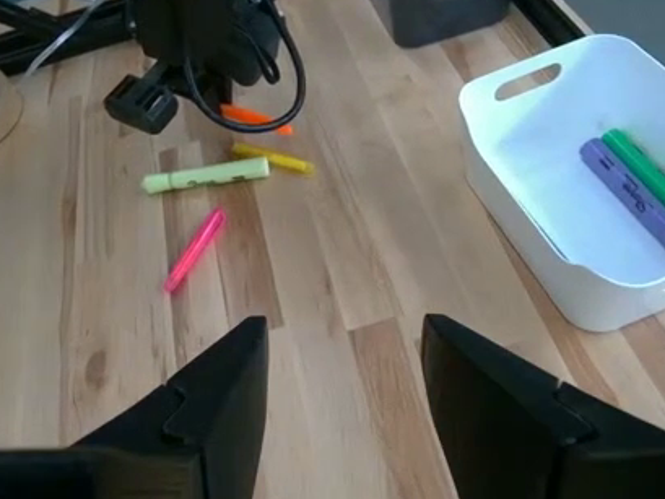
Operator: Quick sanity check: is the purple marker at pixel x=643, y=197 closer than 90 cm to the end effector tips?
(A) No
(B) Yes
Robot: B
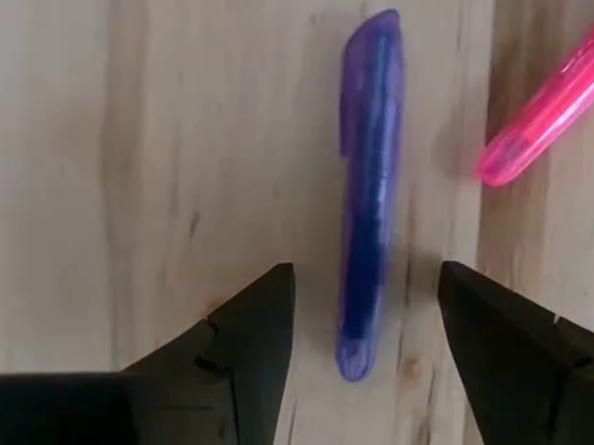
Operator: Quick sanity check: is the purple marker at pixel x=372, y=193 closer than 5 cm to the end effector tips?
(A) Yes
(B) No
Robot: A
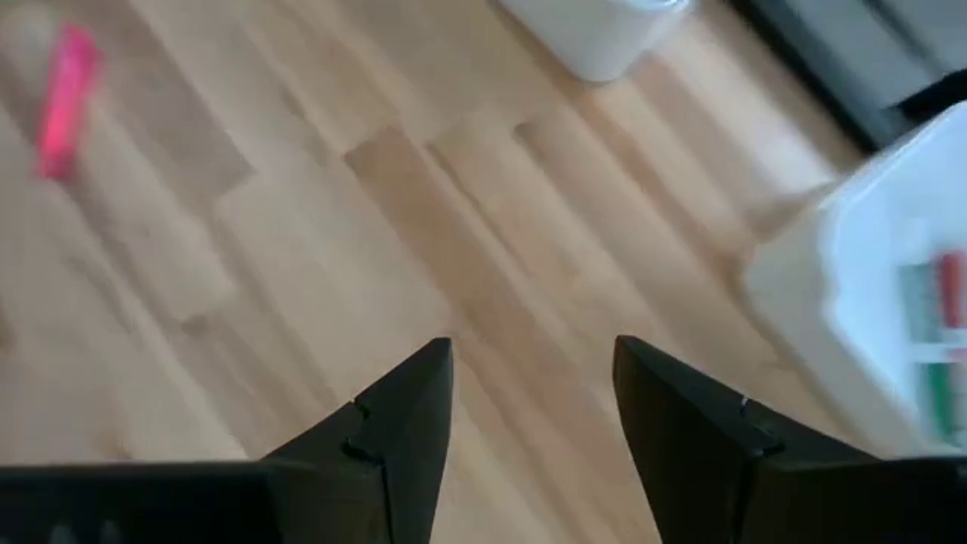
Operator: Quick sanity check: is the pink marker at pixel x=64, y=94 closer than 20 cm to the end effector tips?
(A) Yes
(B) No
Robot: B
